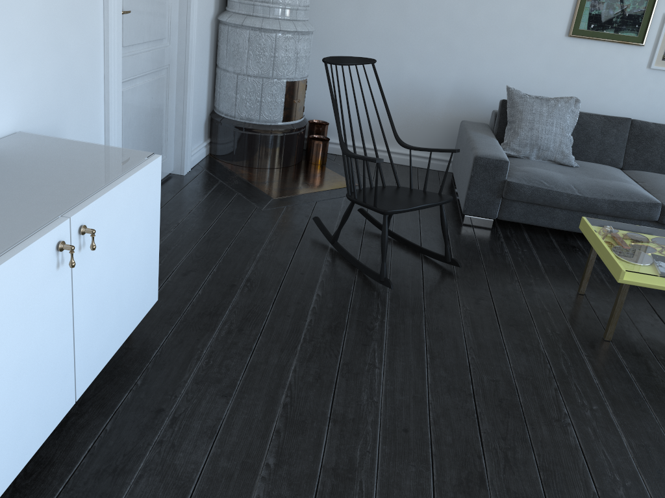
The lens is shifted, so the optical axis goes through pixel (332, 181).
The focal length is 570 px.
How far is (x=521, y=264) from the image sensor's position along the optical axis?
330 centimetres

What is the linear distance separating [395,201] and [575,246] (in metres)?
1.44

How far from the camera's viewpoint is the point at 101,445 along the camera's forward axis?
5.68 ft

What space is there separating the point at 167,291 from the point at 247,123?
1.86 m

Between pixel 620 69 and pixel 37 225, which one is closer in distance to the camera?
pixel 620 69

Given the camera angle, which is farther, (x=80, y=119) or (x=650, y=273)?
(x=650, y=273)

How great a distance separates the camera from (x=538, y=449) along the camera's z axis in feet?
6.37

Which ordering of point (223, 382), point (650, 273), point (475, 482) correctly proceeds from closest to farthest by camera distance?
point (475, 482), point (223, 382), point (650, 273)

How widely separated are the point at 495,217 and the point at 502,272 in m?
0.60

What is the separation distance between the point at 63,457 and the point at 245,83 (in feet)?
9.40

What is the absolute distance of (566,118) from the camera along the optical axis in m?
4.00

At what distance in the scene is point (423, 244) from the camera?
339 centimetres

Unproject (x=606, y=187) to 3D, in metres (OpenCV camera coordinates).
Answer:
(1.75, 0.04, 3.65)

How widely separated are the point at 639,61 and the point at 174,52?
343 centimetres

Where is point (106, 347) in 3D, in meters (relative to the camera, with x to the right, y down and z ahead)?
(-0.74, 0.55, 1.87)

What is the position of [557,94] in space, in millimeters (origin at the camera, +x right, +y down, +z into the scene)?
(1775, -684, 4510)

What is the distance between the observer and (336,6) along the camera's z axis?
14.8 ft

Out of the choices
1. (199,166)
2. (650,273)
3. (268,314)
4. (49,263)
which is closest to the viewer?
(49,263)

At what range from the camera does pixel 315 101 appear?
477cm

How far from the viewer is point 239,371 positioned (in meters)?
2.12

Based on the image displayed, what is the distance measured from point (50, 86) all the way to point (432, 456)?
6.50 ft

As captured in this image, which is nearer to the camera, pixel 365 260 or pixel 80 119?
pixel 80 119

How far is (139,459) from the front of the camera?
5.58 ft
